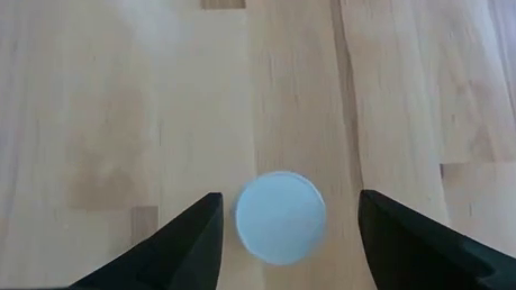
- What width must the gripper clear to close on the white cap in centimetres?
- about 2.5cm
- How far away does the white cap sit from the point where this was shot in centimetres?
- about 10.2cm
